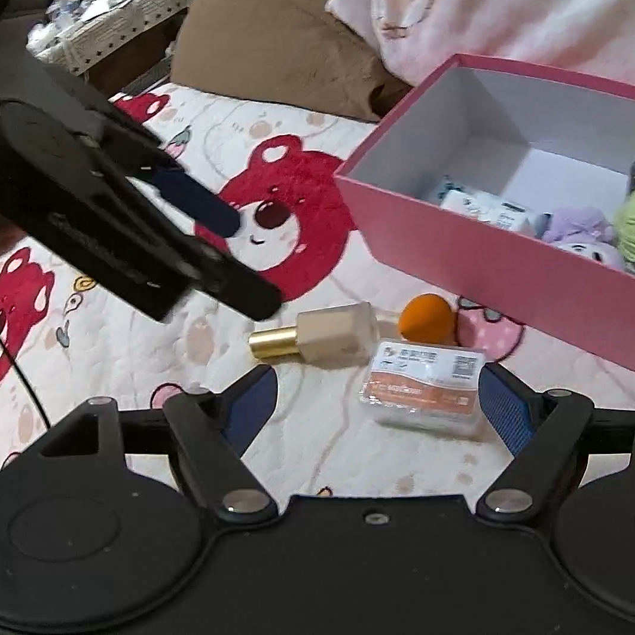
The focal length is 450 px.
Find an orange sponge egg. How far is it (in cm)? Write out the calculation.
Location: (426, 320)
Opposite edges: (399, 316), (455, 320)
Size in the image = √((455 − 399)² + (320 − 316)²) = 56 px
Physical size ≈ 4.4 cm
Depth = focal length × physical size / size in the image = 450 × 4.4 / 56 = 35.4 cm
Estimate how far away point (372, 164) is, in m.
0.374
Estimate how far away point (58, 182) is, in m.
0.095
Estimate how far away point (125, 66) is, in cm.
122.8
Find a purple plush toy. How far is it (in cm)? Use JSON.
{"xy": [572, 226], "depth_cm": 34.3}
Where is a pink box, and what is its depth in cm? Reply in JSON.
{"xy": [539, 137], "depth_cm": 43.2}
